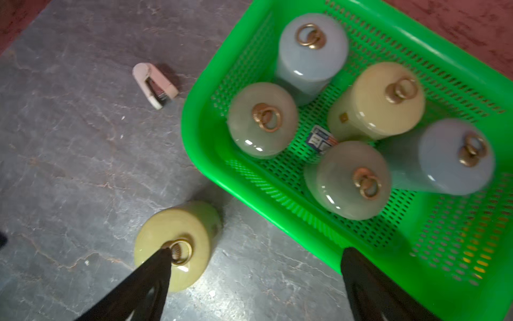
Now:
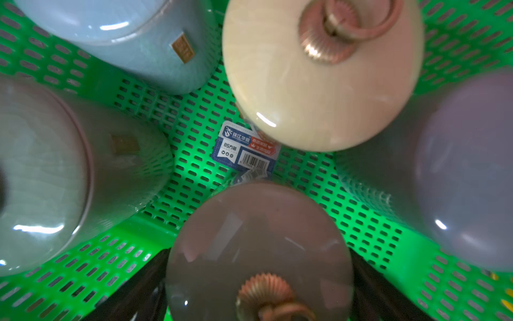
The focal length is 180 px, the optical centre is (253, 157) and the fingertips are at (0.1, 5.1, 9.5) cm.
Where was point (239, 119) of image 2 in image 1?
[323, 125]
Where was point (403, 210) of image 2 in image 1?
[413, 175]
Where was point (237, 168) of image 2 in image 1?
[318, 150]
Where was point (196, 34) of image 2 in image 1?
[328, 83]
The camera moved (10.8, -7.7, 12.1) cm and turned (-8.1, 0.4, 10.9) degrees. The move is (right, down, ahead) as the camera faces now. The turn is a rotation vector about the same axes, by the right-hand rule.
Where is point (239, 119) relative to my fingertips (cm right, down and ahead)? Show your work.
In image 1: (323, 125)
Lens distortion: small
Corrected for the turn = (323, 125) rotated by (8.1, -0.4, -10.9) degrees = (314, 85)
Shift in x = 314 - 239 = 75 px
Pixels from centre = 314 - 253 = 61 px
Depth = (focal length * move right - pixels from centre * move ahead) / shift = (180 * 10.8 - 61 * 12.1) / 75 = (1944 - 738.1) / 75 = 1205.9 / 75 = 16.1 cm
Right of the camera: about -1.2 cm
Down from the camera: about -3.1 cm
Offset = (right, down, depth) - fingertips = (-1.2, -3.1, 16.1) - (0.1, 5.1, 9.5) = (-1.3, -8.2, 6.6) cm
Is that point where the fingertips would close? no
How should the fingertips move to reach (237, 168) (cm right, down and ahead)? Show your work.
In image 1: (318, 150)
Lens distortion: small
Corrected for the turn = (318, 150) rotated by (8.1, -0.4, -10.9) degrees = (313, 112)
Shift in x = 313 - 237 = 76 px
Pixels from centre = 313 - 253 = 60 px
Depth = (focal length * move right - pixels from centre * move ahead) / shift = (180 * 10.8 - 60 * 12.1) / 76 = (1944 - 726) / 76 = 1218 / 76 = 16.0 cm
Right of the camera = (x - centre x) * depth / focal length = (237 - 253) * 16.0 / 180 = -1.4 cm
Down from the camera = (y - centre y) * depth / focal length = (168 - 157) * 16.0 / 180 = 1.0 cm
Offset = (right, down, depth) - fingertips = (-1.4, 1.0, 16.0) - (0.1, 5.1, 9.5) = (-1.5, -4.1, 6.5) cm
Is that point where the fingertips would close? no
